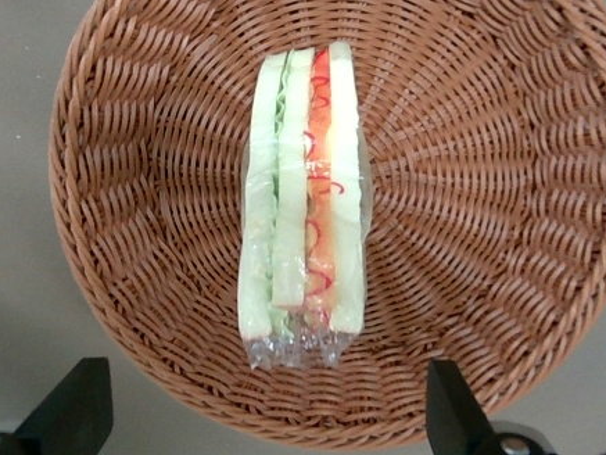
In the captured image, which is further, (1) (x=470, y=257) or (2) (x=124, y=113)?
(1) (x=470, y=257)

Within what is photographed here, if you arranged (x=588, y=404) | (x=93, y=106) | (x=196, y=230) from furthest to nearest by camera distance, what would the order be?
(x=588, y=404) → (x=196, y=230) → (x=93, y=106)

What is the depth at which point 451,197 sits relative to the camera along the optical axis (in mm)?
300

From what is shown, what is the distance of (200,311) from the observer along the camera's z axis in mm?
325

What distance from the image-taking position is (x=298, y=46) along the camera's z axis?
0.286m

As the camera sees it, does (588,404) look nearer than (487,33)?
No

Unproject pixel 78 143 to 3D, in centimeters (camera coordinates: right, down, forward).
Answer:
(-11.3, -4.3, 27.1)

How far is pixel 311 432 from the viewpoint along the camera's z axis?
300 mm

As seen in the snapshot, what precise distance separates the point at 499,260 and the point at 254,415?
0.164 meters

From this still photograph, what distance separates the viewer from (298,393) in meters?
0.316

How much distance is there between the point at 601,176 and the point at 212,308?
0.740 feet

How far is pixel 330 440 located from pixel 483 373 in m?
0.091

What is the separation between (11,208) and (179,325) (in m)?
0.132

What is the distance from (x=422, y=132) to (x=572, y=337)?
5.13 inches

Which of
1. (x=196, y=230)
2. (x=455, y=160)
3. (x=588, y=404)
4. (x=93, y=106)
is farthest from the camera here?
(x=588, y=404)

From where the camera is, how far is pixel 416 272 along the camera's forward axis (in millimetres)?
315

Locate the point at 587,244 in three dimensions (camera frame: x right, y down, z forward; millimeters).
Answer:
(144, 9, 270)

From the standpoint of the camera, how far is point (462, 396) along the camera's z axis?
4.98 inches

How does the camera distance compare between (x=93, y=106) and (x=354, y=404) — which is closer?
(x=93, y=106)

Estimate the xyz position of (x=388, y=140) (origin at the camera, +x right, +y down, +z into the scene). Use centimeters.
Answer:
(4.7, -4.7, 29.0)

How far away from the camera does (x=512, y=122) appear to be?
28.9 centimetres

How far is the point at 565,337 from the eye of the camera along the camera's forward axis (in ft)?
0.901

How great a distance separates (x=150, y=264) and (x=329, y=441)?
0.141 m
